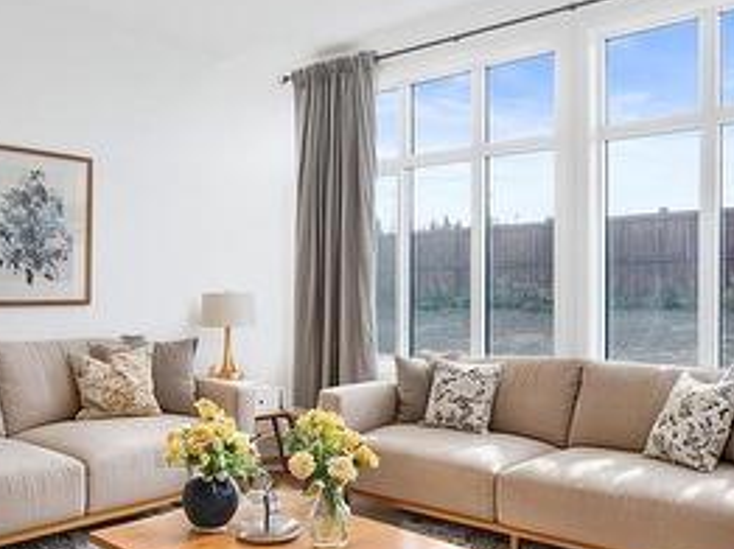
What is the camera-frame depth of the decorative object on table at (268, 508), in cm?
250.2
